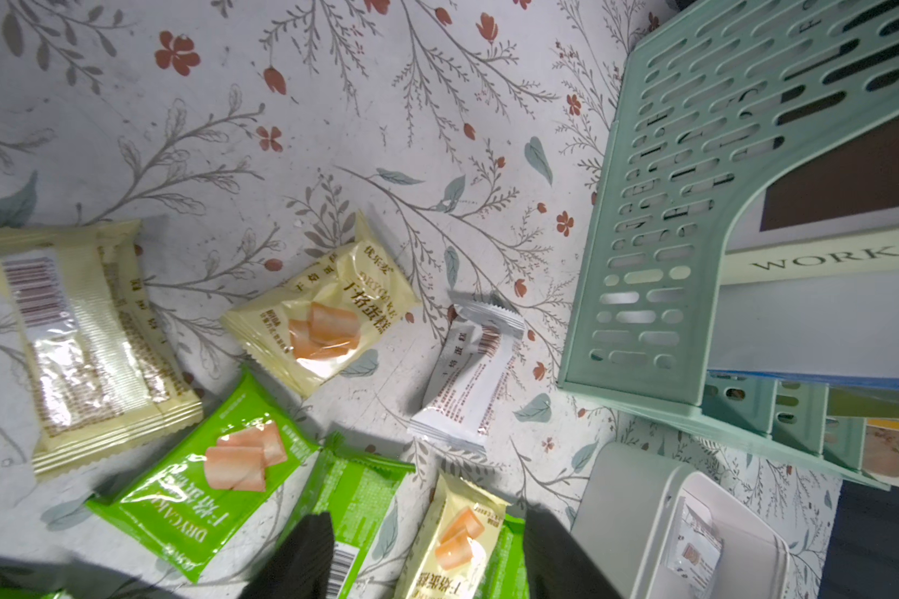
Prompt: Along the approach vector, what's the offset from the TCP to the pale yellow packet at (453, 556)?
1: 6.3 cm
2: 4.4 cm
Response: 1: 6.3 cm

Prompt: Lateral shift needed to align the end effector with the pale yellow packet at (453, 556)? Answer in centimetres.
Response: right 1.7 cm

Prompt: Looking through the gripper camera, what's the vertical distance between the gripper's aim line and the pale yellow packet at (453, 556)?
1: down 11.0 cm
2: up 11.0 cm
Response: 1: down 11.0 cm

